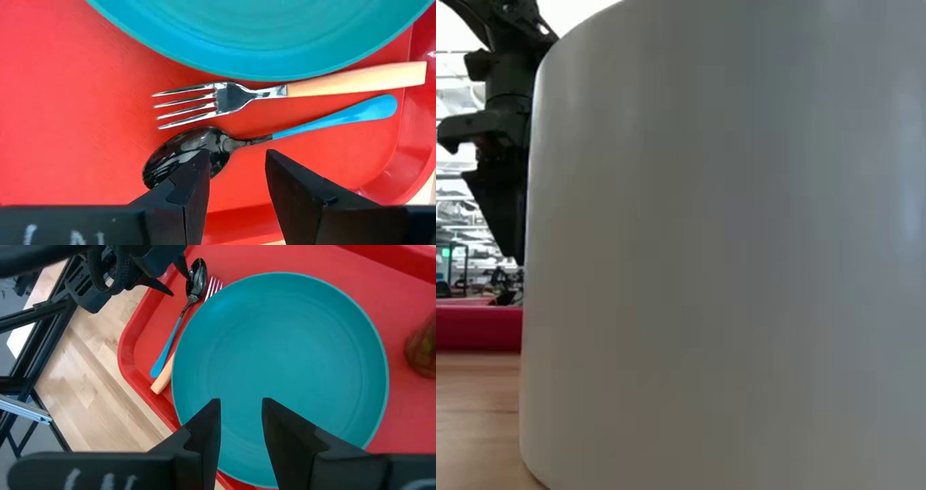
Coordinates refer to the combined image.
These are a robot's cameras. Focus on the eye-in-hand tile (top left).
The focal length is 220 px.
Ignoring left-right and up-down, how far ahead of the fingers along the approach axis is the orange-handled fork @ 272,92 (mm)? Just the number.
56
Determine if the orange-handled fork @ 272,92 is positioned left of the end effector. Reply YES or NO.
NO.
